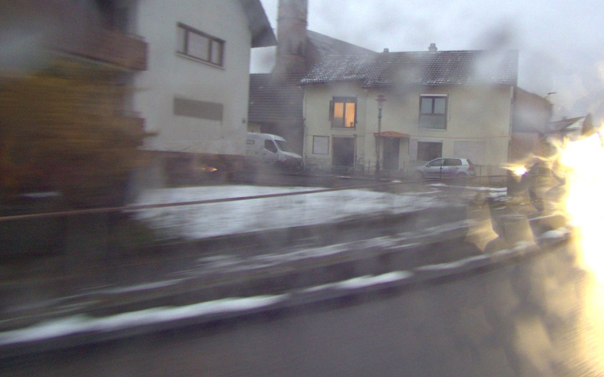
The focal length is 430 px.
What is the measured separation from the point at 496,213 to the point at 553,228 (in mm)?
1640

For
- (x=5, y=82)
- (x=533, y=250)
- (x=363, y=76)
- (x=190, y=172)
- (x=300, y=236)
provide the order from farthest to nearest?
(x=363, y=76)
(x=190, y=172)
(x=533, y=250)
(x=300, y=236)
(x=5, y=82)

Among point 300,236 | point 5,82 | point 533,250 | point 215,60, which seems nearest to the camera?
point 5,82

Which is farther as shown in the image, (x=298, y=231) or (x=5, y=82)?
(x=298, y=231)

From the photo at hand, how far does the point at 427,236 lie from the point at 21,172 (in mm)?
5445

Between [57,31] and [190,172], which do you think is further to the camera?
[190,172]

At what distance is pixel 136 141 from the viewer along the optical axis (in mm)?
6095

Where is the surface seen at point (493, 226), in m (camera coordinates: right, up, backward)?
(3.51, -0.67, -7.63)

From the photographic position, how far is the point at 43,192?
564 centimetres

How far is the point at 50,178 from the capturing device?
5.47m

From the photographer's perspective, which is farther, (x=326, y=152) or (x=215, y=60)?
(x=326, y=152)

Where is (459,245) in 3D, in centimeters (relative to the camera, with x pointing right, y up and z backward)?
(265, -92, -706)

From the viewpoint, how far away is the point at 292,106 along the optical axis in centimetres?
3260

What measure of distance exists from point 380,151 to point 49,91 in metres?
24.8

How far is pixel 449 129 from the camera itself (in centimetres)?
2688

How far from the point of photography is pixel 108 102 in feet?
19.1

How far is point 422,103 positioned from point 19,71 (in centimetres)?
2530

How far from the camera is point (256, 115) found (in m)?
32.8

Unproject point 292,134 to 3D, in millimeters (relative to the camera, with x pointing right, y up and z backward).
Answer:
(-640, 3840, -32152)

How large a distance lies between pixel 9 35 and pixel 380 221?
6002mm

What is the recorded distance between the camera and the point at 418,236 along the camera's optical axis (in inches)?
264

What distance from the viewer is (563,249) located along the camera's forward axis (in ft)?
25.1

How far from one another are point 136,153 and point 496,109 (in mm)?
24815
